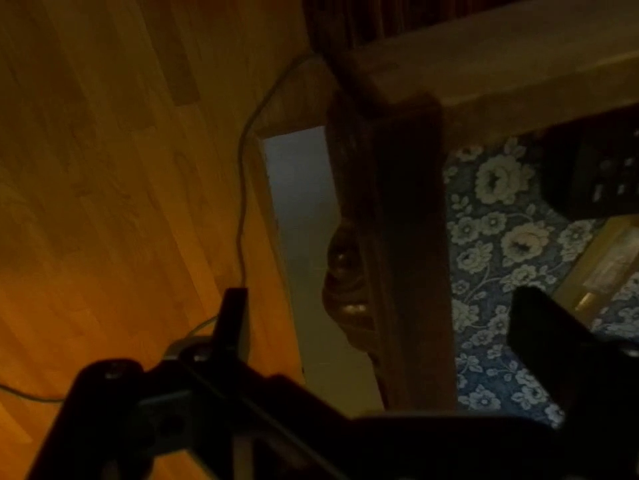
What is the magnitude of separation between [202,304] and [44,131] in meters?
0.58

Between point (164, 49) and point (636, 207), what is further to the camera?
point (164, 49)

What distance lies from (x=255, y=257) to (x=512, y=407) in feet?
3.37

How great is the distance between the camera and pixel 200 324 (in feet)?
4.48

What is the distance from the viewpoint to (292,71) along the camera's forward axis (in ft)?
3.33

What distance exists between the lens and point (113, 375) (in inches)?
4.03

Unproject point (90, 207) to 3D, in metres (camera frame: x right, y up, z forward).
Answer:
(-0.534, 0.075, 1.111)

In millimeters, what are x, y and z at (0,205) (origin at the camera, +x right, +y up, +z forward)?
(-724, 78, 1071)

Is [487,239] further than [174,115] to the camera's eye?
No

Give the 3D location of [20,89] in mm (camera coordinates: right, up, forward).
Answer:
(-595, 299, 943)

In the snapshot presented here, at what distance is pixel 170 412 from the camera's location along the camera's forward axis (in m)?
0.11

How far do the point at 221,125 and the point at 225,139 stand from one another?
0.03 m

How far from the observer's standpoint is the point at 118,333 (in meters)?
1.34

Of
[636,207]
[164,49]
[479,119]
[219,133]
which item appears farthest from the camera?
[219,133]

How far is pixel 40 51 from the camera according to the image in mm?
911

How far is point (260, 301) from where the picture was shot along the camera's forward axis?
1.36 meters

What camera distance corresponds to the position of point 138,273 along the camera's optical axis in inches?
48.65

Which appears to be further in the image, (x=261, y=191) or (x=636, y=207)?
(x=261, y=191)

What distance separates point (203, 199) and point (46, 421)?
946 millimetres

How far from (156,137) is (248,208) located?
0.27 m

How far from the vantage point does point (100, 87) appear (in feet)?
3.18

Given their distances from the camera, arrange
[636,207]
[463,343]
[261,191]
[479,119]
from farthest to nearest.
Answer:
[261,191] → [463,343] → [636,207] → [479,119]

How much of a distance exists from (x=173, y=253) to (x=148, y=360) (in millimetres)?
400
